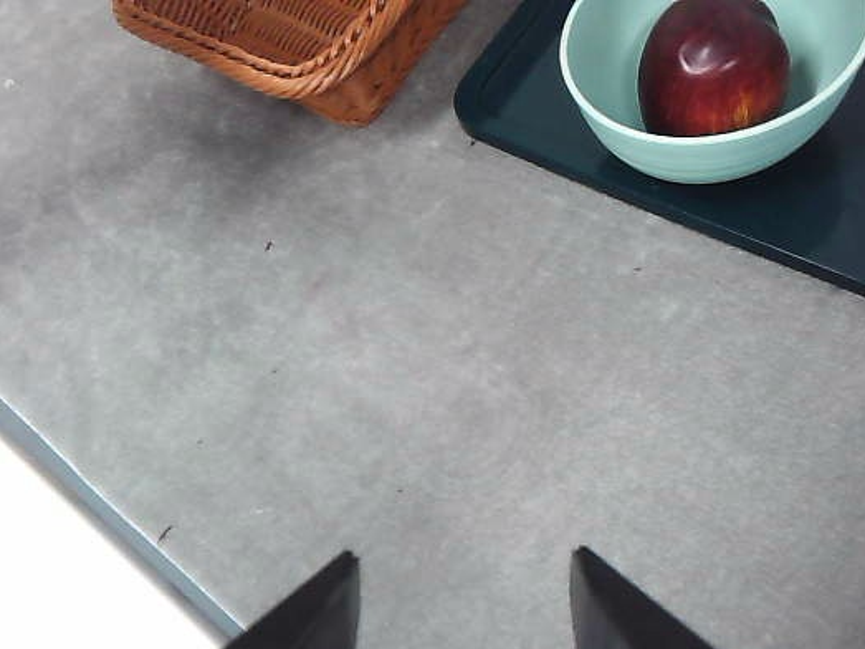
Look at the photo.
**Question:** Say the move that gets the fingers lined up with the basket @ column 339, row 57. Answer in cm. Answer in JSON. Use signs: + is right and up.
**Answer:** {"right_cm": -5.7, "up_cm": 9.3}

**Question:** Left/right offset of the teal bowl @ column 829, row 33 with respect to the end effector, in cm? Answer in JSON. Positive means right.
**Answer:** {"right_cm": 15.1}

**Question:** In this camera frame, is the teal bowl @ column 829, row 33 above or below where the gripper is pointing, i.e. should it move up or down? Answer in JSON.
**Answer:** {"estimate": "up"}

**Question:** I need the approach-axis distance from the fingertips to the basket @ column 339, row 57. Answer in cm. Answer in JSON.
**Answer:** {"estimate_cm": 28.1}

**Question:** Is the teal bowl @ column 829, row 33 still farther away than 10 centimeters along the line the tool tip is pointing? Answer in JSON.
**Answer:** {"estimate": true}

